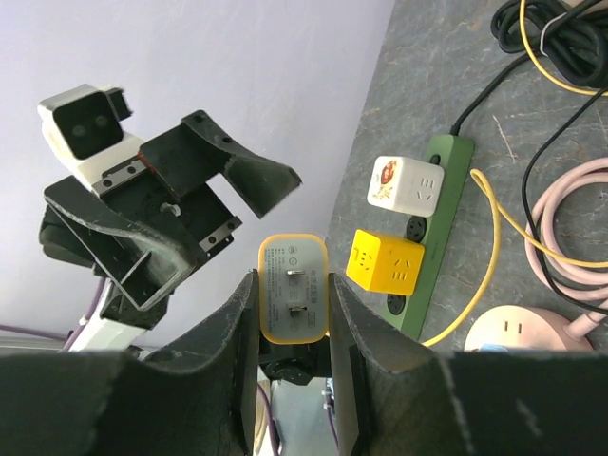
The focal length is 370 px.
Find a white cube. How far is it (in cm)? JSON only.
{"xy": [407, 186], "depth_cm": 38.6}
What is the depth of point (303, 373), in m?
0.52
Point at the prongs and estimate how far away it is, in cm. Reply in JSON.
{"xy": [297, 309], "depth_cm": 13.7}
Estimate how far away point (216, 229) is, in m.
0.30
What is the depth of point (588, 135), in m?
0.29
